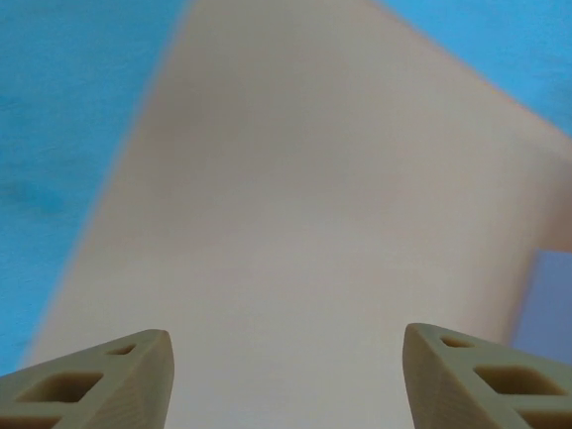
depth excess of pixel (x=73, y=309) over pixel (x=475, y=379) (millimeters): 73
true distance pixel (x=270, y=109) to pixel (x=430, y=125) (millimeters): 83
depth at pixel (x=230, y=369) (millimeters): 160
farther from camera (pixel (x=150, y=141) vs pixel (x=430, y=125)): pixel (x=430, y=125)
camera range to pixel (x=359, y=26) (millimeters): 173
